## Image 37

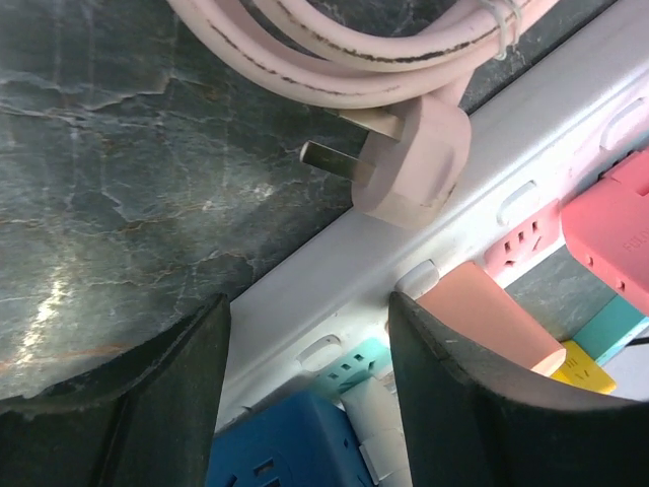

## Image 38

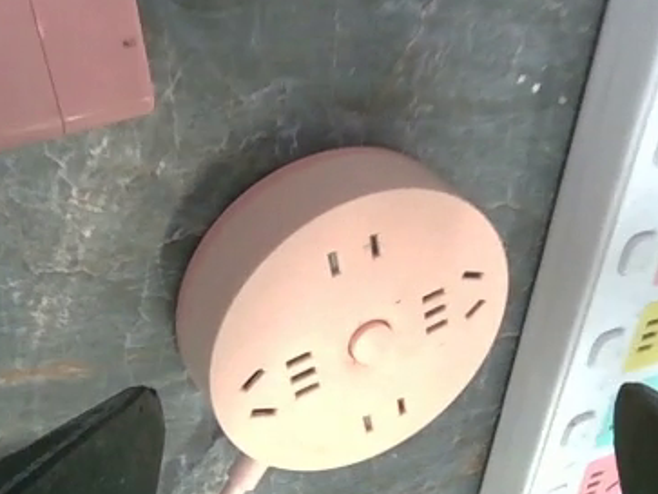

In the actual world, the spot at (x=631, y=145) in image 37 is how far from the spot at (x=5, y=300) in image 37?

7.9in

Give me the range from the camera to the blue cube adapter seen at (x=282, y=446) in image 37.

5.7in

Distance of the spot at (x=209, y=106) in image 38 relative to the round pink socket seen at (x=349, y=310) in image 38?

2.6in

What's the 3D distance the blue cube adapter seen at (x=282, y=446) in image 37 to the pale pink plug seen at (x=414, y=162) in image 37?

4.0in

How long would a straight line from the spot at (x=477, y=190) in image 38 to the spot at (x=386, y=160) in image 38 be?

2.1in

